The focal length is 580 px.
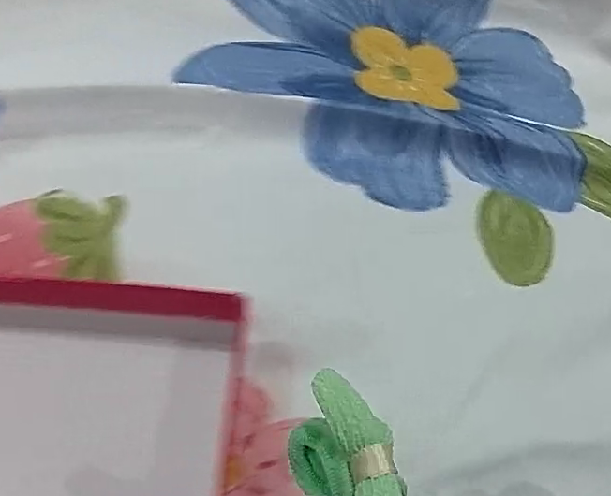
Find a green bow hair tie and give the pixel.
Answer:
(354, 494)

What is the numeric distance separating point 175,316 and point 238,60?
0.192 metres

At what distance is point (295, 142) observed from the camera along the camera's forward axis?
0.308 meters

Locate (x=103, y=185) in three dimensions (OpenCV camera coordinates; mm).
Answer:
(-97, -33, 267)

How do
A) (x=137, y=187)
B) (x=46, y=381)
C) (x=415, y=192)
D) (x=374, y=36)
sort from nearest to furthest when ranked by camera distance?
(x=46, y=381), (x=137, y=187), (x=415, y=192), (x=374, y=36)

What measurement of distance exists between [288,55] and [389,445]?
0.972 feet

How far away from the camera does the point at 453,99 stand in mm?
376

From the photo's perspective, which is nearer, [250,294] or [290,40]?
[250,294]

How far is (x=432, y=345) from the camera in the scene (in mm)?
236

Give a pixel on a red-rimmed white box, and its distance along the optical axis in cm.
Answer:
(17, 304), 21.5 cm

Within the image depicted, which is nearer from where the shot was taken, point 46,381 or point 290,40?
point 46,381

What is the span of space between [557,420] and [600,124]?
0.278m

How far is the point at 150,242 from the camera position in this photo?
25.1cm

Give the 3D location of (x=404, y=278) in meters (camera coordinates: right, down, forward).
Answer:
(0.044, 0.013, 0.259)

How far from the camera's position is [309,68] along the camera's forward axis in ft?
1.167

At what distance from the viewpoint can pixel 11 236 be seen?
248 mm

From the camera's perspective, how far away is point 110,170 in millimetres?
274

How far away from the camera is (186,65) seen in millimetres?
336

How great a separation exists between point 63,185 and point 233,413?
0.147 meters
